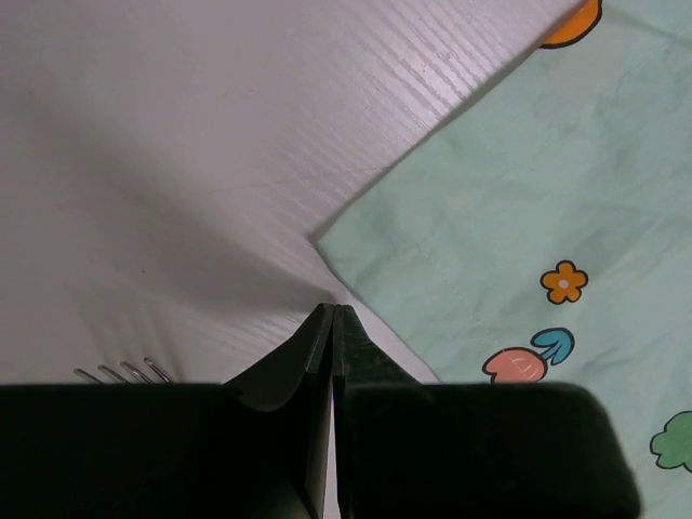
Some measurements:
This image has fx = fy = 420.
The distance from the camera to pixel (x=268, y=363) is 4 inches.
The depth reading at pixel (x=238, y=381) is 3 inches.
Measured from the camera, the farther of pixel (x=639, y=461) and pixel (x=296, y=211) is pixel (x=639, y=461).
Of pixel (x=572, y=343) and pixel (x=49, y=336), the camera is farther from pixel (x=572, y=343).
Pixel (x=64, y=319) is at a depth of 6 inches.
